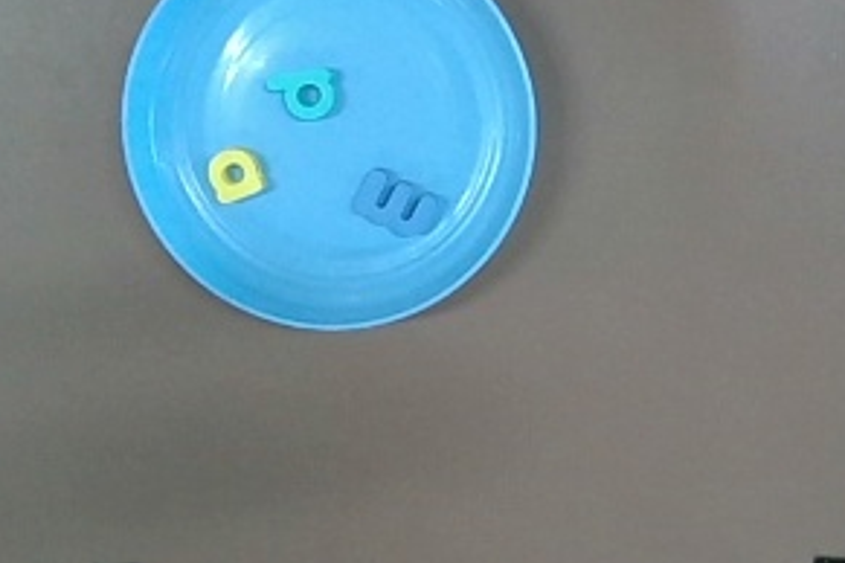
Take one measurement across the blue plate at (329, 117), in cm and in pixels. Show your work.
Actual size ≈ 19.8 cm
Opposite edges: (146, 215), (512, 32)
Size in the image = √((512 − 146)² + (215 − 32)²) = 409 px
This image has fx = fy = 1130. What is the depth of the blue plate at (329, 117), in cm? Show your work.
Distance from the camera = focal length × actual size ÷ size in the image = 1130 × 19.8 ÷ 409 = 54.7 cm
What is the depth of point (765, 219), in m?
0.57
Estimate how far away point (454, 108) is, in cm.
55.6
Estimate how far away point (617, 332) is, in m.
0.57
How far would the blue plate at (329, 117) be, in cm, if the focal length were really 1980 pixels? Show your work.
Distance from the camera = focal length × actual size ÷ size in the image = 1980 × 19.8 ÷ 409 = 95.9 cm
